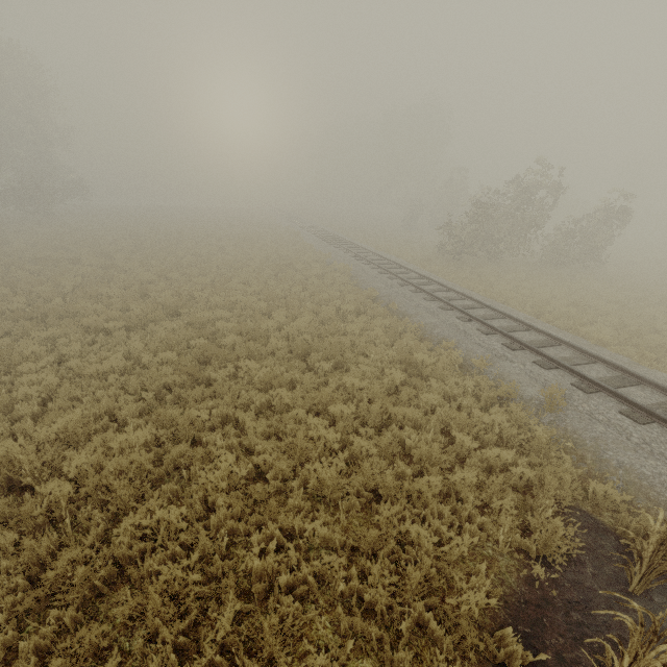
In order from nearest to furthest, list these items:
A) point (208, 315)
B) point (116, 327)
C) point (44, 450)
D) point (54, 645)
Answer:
point (54, 645)
point (44, 450)
point (116, 327)
point (208, 315)

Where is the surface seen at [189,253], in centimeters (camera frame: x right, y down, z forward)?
(-1024, -566, 2366)

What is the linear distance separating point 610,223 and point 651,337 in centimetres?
1400

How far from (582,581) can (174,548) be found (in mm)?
5990

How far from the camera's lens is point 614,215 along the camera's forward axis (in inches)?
858

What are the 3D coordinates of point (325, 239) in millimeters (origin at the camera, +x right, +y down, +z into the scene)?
(-699, -8431, 29812)

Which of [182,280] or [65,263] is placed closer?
[182,280]

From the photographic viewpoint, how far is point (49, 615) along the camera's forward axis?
4211mm

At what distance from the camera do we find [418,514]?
566 cm

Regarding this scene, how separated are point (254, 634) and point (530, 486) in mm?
5404

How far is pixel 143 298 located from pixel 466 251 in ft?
66.7

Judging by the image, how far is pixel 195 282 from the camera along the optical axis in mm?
16453

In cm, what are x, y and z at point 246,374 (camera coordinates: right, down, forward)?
(-234, 111, 898)

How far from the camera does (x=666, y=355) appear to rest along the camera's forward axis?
11.8 metres

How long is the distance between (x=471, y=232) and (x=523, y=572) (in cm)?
2255

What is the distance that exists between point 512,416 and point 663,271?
85.2 feet

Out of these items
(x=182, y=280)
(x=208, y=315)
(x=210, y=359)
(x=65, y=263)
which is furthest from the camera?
(x=65, y=263)

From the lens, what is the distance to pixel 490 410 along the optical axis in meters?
7.96

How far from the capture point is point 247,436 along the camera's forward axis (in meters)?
7.35

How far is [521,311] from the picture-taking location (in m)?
15.0

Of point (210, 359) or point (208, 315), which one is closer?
point (210, 359)

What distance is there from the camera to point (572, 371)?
30.0 ft

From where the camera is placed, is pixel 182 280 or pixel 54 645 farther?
pixel 182 280
